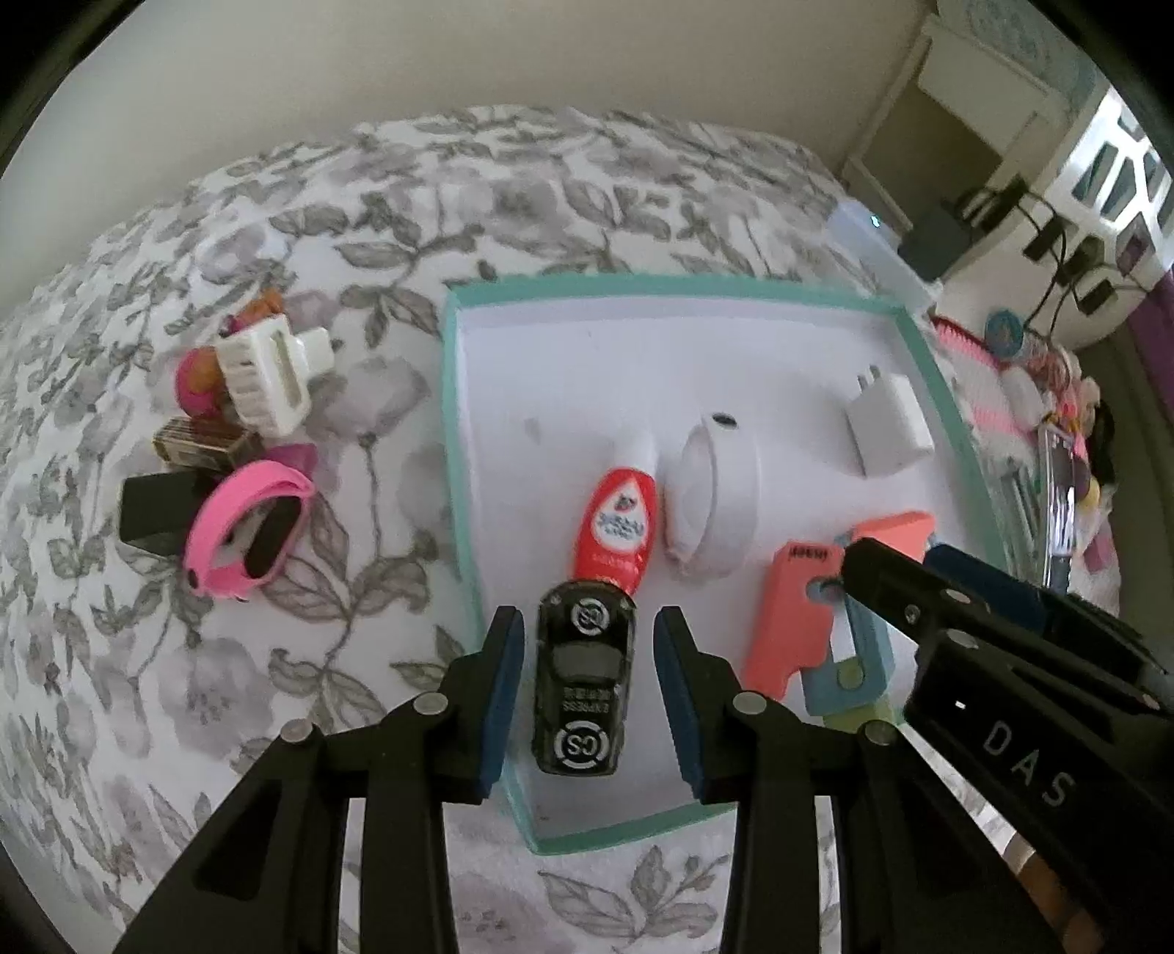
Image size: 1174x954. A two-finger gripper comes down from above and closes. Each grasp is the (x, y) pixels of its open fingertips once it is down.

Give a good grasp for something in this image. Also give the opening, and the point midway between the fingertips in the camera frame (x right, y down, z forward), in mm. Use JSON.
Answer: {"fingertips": [[828, 376], [915, 500]], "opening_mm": 86, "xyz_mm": [159, -37, 210]}

